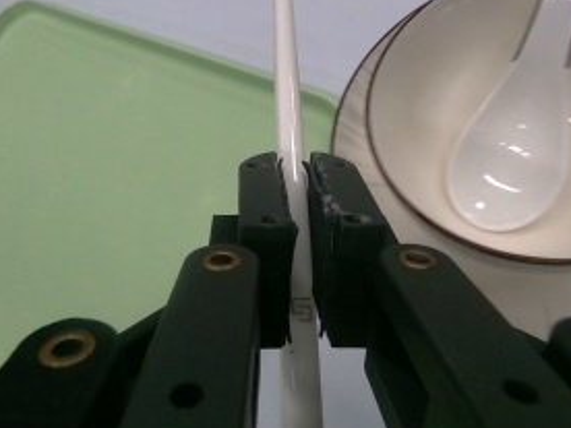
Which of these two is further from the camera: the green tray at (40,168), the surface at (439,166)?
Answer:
The green tray at (40,168) lies farther out.
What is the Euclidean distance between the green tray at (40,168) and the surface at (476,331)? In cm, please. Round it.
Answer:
roughly 34 cm
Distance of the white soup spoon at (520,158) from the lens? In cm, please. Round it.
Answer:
Estimated at 18 cm.
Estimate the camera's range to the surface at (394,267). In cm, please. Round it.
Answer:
Roughly 8 cm from the viewpoint.
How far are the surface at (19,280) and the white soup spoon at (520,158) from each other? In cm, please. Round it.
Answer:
Looks like 30 cm.
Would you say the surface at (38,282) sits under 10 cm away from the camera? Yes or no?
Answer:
no
